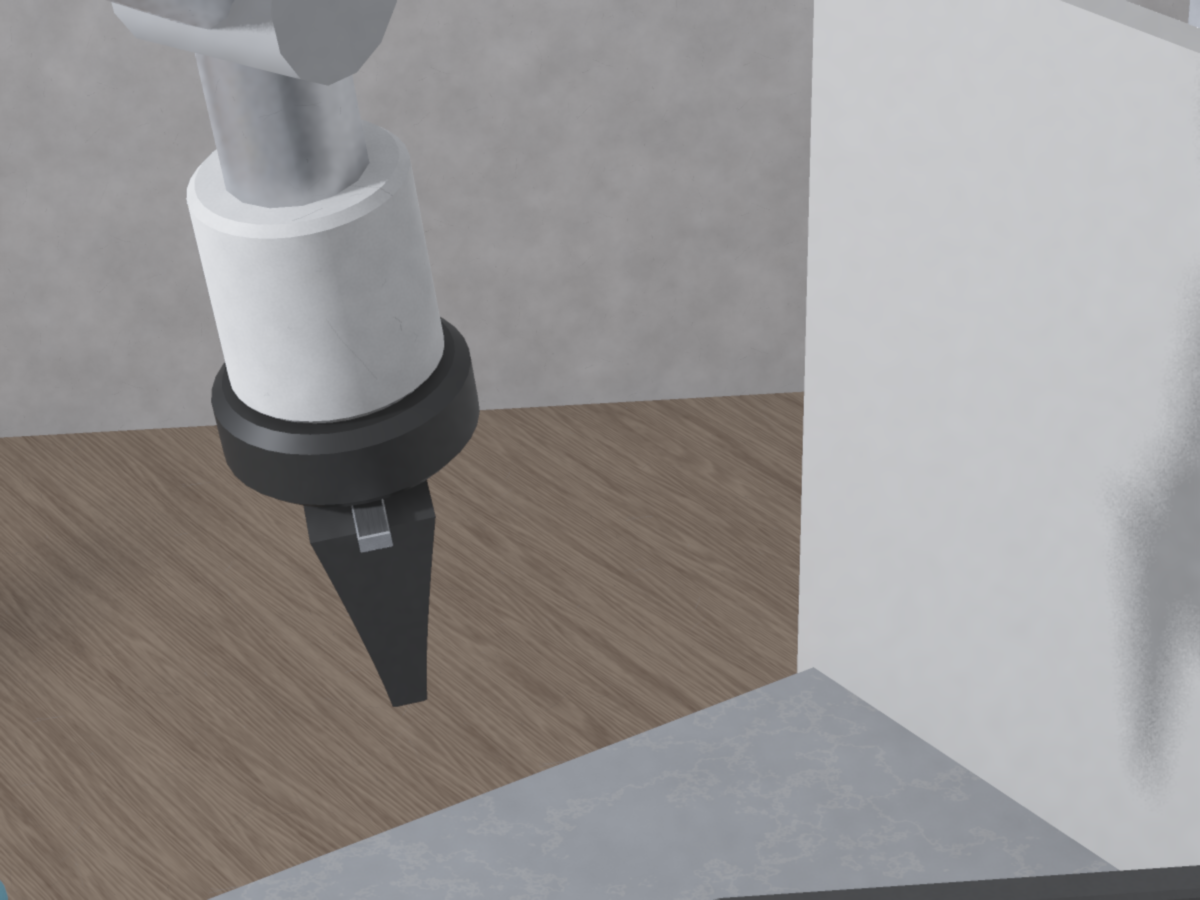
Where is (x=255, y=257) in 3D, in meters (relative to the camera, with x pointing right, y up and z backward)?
(-0.104, 0.058, -0.940)

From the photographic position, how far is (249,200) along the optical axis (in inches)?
37.19

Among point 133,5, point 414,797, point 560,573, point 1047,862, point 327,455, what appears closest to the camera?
point 133,5

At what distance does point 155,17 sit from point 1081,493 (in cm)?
50.3

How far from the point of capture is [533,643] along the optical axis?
2.95m

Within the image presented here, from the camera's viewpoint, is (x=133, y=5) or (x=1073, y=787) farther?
(x=1073, y=787)

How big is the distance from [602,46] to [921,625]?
1913 millimetres

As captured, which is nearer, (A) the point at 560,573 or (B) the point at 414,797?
(B) the point at 414,797

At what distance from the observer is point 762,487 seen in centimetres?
323.0

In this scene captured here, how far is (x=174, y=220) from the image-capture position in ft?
10.69

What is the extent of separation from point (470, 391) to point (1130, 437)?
34.3 cm

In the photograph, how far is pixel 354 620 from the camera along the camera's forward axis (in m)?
1.02

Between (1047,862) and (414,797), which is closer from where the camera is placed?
(1047,862)

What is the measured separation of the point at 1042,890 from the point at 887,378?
0.89 metres

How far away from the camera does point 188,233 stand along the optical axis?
3266 mm

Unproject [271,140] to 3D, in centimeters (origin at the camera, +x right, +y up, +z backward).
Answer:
(-9.8, 9.2, -92.8)

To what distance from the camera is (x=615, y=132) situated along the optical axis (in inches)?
128.76

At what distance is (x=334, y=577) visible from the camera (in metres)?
1.00

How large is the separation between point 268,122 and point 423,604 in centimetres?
17.9

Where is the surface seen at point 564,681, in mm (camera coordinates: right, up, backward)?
(-33, -214, -2885)

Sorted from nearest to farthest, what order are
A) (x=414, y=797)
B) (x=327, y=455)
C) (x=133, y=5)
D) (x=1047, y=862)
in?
(x=133, y=5), (x=327, y=455), (x=1047, y=862), (x=414, y=797)

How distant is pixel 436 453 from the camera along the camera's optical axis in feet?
3.24

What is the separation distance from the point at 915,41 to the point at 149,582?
189.3cm
